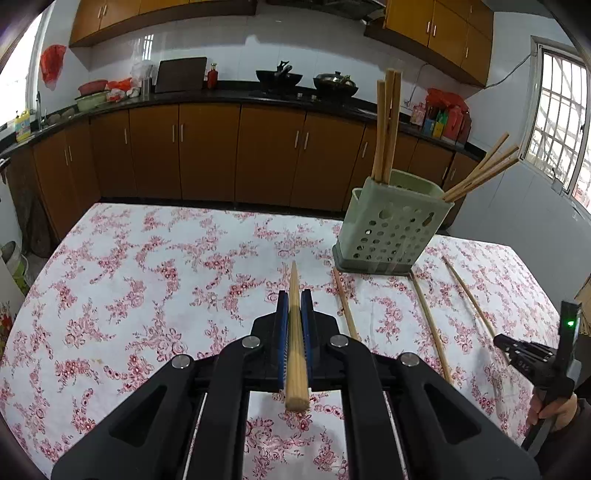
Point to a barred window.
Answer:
(562,121)

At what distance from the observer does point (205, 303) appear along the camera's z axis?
0.238 meters

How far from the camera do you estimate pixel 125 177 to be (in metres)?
1.243

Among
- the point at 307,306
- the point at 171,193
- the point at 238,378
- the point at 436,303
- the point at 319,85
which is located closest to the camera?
the point at 238,378

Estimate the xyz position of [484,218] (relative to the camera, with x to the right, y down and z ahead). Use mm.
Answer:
(1572, -183, 1403)

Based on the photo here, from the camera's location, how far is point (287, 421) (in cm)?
15.3

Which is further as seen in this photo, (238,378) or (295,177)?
(295,177)

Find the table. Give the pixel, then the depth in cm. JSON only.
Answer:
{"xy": [148, 258], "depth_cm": 26.8}

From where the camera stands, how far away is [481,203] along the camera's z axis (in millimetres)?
1430

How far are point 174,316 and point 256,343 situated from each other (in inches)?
7.30

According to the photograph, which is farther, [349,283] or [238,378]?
[349,283]

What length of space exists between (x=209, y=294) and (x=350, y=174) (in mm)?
1365

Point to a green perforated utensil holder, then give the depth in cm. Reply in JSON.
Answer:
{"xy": [388, 228], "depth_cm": 27.3}

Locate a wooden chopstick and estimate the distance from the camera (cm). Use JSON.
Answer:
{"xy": [296, 343], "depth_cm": 8.8}

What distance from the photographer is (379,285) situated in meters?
0.309

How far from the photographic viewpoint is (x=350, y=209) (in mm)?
294

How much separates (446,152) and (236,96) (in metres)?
1.492

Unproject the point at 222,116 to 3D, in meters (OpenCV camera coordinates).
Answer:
(-0.415, -0.704, 1.121)

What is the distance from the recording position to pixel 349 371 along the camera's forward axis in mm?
64

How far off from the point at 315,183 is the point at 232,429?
4.873 feet

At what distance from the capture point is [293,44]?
4.157 feet
